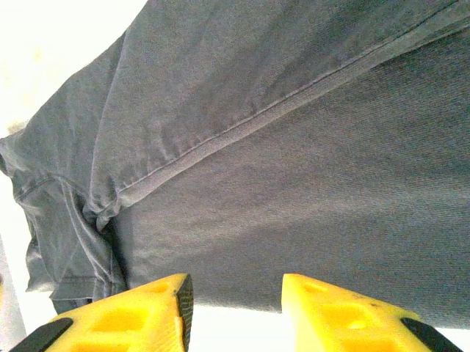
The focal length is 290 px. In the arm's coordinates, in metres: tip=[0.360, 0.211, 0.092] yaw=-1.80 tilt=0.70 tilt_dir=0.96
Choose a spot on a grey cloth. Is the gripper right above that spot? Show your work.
Grey cloth: pixel (245, 143)
Going straight down, the gripper lands at: (328, 220)
Error right in the image ≈ -0.054 m
Error up in the image ≈ 0.039 m
Image right, in the arm's axes = (cos(yaw), sin(yaw)) = (cos(-1.80), sin(-1.80)) = (-0.227, -0.974)
Image up, in the arm's axes = (-sin(yaw), cos(yaw)) = (0.974, -0.227)
Move = error right · image right + error up · image up = -0.054 · (-0.227, -0.974) + 0.039 · (0.974, -0.227) = (0.050, 0.044) m
Goal = tip + move = (0.360, 0.211) + (0.050, 0.044) = (0.410, 0.255) m
Length of the move = √(0.050² + 0.044²) = 0.067 m
Lined up (within 0.02 m)? 0.067 ≥ 0.02, so no
